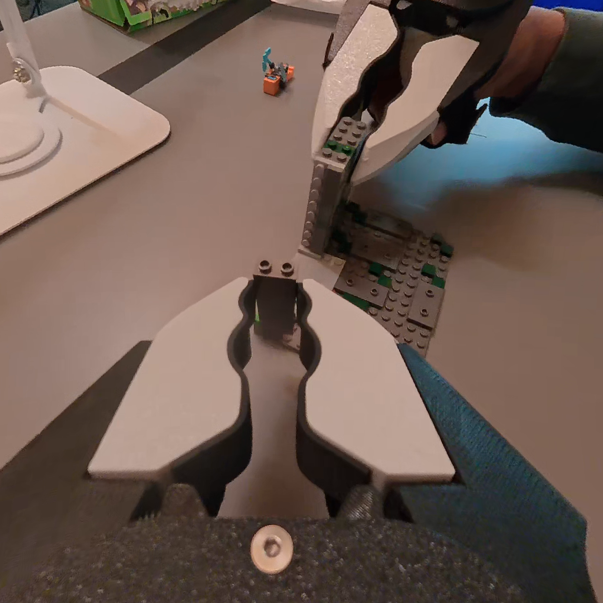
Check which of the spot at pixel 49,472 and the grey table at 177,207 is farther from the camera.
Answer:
The grey table at 177,207
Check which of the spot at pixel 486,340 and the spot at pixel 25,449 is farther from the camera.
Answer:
The spot at pixel 486,340
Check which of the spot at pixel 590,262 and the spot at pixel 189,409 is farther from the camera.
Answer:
The spot at pixel 590,262
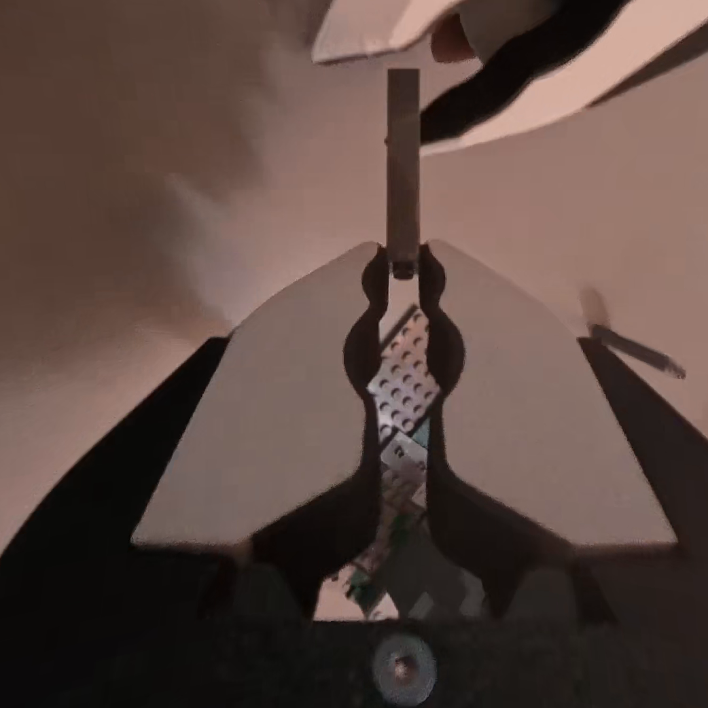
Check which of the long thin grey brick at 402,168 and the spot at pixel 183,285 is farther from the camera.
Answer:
The spot at pixel 183,285
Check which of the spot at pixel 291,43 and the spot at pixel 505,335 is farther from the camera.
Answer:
The spot at pixel 291,43
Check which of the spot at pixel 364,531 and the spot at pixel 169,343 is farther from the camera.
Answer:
The spot at pixel 169,343
